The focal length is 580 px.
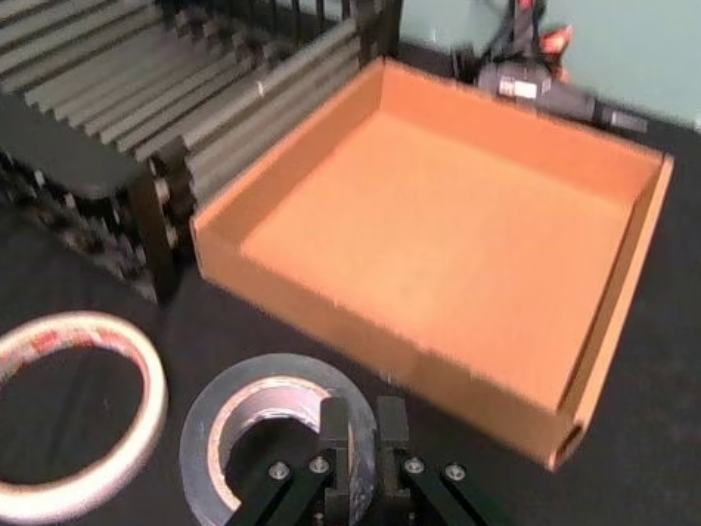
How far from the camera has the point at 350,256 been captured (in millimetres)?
331

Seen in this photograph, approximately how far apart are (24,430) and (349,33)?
282mm

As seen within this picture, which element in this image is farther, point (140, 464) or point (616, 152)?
point (616, 152)

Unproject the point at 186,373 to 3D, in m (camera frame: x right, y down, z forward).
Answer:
(-0.078, 0.052, 0.277)

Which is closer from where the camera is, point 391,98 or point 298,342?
point 298,342

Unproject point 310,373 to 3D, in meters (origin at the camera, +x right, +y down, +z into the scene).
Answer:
(-0.013, 0.036, 0.191)

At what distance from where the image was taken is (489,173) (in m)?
0.387

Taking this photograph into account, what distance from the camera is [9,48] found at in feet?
1.250

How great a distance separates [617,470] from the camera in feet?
0.837

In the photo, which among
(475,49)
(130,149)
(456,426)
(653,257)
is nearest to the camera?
(456,426)

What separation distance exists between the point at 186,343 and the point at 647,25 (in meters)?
0.380

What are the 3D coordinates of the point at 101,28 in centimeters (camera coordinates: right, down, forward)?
(-19.1, -17.9, 43.2)

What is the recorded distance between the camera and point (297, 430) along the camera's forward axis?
0.855ft

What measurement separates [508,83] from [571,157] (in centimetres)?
8.3

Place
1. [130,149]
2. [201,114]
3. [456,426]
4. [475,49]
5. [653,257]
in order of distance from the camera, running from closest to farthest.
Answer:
[456,426], [653,257], [130,149], [201,114], [475,49]

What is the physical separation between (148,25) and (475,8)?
10.64 inches

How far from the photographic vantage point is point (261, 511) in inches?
5.66

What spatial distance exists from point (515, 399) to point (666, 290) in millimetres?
148

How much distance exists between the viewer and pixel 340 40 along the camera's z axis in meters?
0.356

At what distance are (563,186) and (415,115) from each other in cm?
11.4

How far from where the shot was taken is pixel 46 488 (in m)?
0.238

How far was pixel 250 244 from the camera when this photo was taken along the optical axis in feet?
1.096

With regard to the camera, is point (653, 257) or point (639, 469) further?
point (653, 257)
